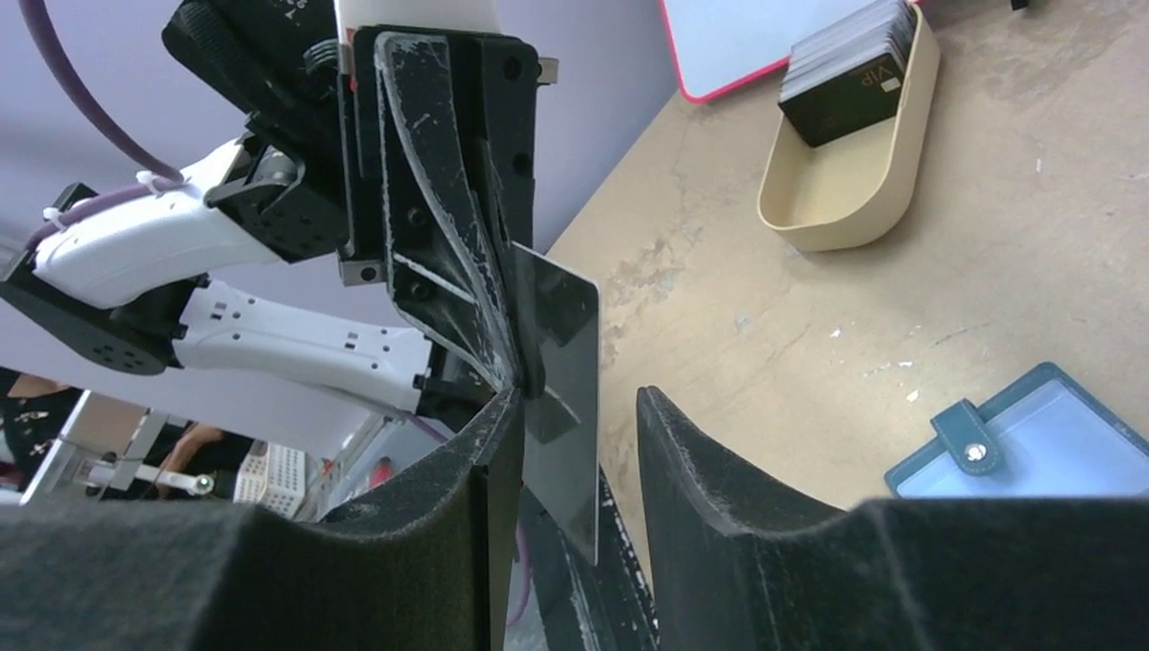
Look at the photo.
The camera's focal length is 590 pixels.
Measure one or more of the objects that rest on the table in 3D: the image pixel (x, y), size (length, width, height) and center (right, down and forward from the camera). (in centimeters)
1. beige plastic tray: [847, 191], [16.4, 10.7, 4.4], [20.0, -12.7, 42.9] cm

